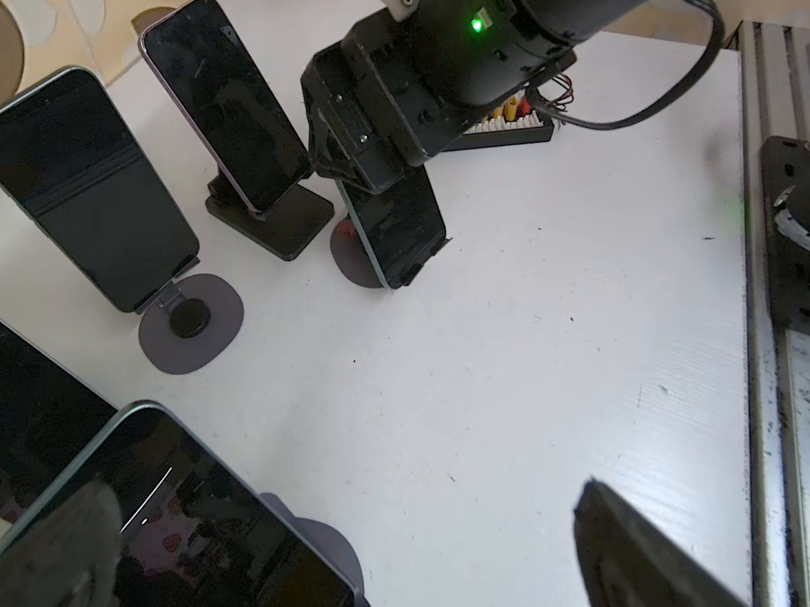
The glossy black phone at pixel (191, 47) is the target; the vertical direction the stand at pixel (191, 322) needs to travel in the image is up.
Relative to the stand at pixel (191, 322), the gripper is on the right.
To be in the horizontal centre of the wrist-camera image, the glossy black phone would need to be nudged to the right.
